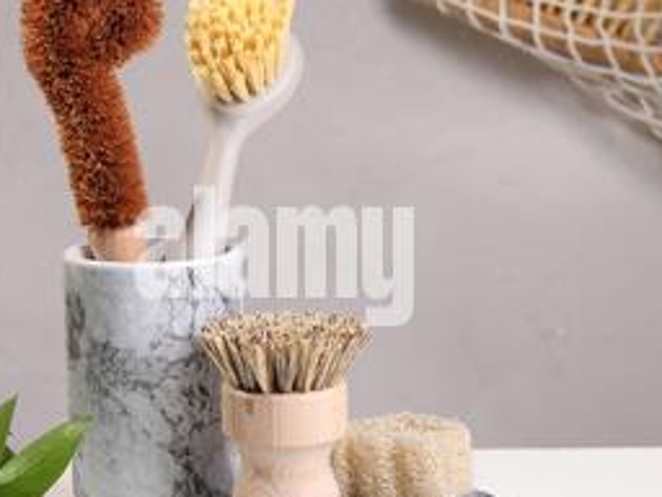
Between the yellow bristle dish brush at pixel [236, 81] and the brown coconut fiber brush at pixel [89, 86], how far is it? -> about 5.9 cm
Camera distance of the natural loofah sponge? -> about 110.8 cm
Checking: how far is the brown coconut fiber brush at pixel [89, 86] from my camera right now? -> about 108.9 cm
